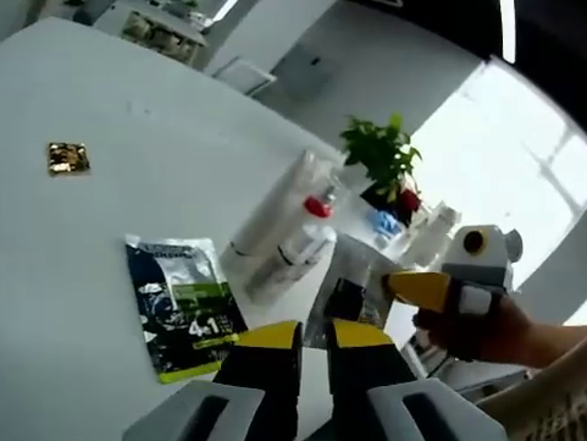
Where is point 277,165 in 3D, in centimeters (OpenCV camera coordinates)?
(-4.5, -15.3, 71.1)

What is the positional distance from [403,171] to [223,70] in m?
0.916

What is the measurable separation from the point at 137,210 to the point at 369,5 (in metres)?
3.794

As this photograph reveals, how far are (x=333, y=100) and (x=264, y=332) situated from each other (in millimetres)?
2998

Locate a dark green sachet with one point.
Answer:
(183,301)

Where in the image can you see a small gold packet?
[68, 158]

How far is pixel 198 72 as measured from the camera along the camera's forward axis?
90.0 centimetres

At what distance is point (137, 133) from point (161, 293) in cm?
30.1

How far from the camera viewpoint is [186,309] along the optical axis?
0.775 feet

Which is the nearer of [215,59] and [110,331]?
[110,331]

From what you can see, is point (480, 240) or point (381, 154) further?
point (381, 154)

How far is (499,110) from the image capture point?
5.504ft

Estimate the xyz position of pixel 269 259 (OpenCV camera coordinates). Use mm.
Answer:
(-27, 44, 288)

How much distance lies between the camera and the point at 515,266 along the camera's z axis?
1.566 metres

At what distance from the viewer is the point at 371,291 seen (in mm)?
145

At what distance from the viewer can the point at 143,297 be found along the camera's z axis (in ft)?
0.693

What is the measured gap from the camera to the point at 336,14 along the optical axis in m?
2.731

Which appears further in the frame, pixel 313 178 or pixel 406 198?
pixel 406 198

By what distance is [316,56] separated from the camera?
2842 mm
